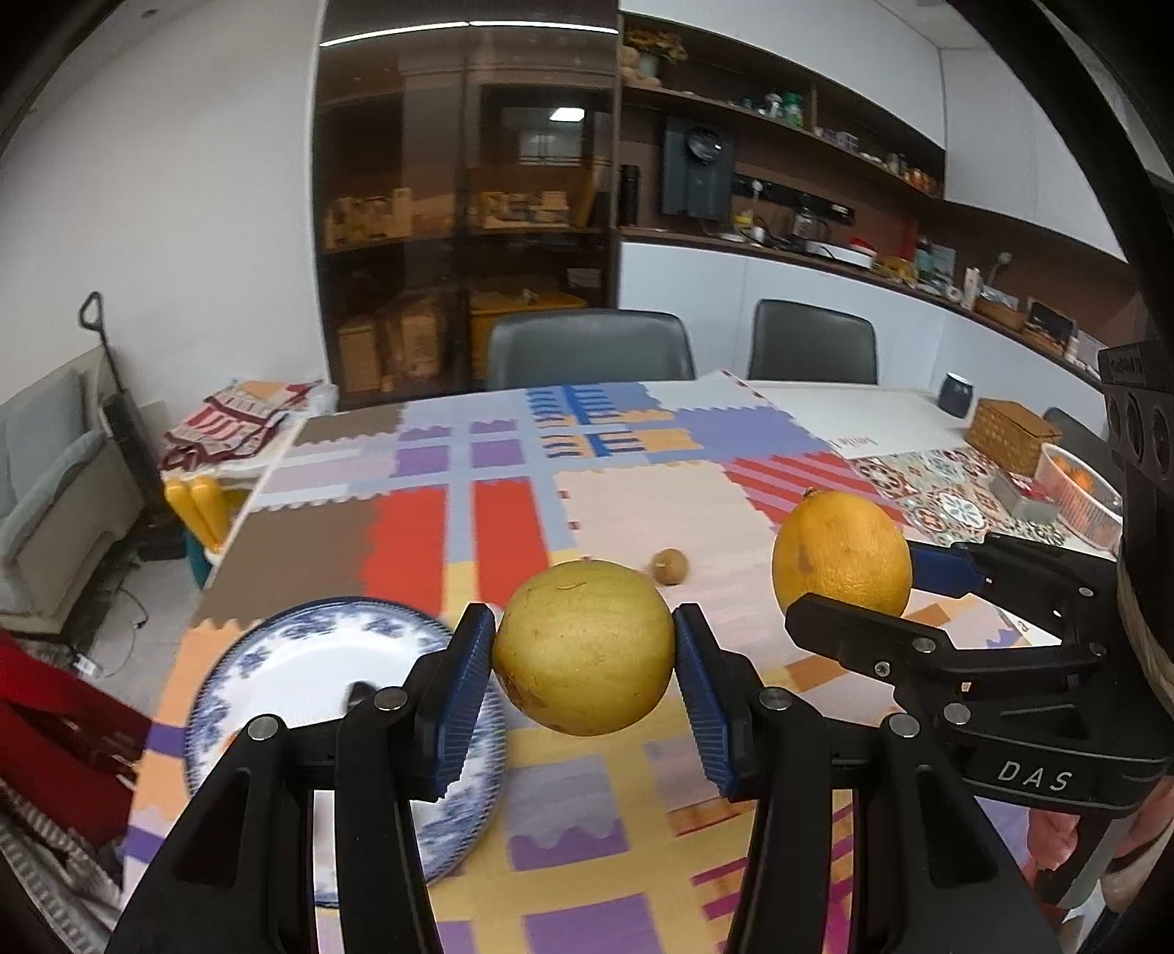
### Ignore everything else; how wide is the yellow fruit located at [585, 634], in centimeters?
4.4 centimeters

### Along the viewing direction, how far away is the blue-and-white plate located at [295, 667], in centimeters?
25.4 centimeters

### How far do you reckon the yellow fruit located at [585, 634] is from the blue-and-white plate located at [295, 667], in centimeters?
26.9 centimeters

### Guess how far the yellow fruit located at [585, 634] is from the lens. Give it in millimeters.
99 millimeters

